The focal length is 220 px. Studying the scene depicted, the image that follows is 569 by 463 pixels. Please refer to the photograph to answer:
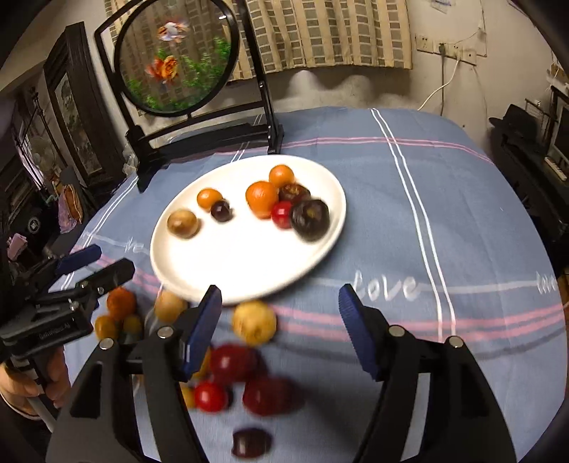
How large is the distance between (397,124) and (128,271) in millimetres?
504

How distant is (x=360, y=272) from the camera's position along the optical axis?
0.21 metres

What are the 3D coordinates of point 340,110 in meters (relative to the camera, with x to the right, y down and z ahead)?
(0.147, -0.301, 0.469)

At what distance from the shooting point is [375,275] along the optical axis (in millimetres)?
198

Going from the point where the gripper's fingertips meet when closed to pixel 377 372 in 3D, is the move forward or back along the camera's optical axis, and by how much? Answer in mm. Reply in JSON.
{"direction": "back", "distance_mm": 69}

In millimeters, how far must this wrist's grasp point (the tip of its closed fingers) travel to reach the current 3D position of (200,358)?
67

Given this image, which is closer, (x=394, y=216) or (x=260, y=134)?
(x=394, y=216)

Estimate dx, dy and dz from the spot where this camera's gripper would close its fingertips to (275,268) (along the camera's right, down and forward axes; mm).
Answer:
(-8, 1, 99)

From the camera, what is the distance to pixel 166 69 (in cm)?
30.3

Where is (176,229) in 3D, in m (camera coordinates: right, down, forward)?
(-0.140, -0.005, 0.270)

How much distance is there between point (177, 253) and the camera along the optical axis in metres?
0.27

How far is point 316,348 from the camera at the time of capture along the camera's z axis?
169mm

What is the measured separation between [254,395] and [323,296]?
111mm

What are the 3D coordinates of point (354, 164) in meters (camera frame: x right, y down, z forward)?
(0.114, -0.107, 0.318)

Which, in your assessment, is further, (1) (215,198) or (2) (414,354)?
(1) (215,198)

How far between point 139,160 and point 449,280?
24.94 inches

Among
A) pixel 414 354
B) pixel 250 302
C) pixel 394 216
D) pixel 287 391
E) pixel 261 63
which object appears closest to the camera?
pixel 414 354

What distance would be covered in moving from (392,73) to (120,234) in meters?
1.12

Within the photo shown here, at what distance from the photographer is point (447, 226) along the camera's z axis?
8.06 inches

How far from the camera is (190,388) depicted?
14.9 cm

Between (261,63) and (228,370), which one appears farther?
(261,63)

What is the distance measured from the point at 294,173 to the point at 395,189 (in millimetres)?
148

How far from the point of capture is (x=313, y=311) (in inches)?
7.62

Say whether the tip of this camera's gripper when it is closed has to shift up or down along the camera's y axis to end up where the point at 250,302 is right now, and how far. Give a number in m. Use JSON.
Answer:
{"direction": "down", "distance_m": 0.024}

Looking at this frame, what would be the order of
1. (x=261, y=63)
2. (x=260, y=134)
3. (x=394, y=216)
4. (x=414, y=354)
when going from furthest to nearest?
(x=260, y=134) → (x=261, y=63) → (x=394, y=216) → (x=414, y=354)

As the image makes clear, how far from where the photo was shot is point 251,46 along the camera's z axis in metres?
0.28

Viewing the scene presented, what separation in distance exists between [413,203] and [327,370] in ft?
0.71
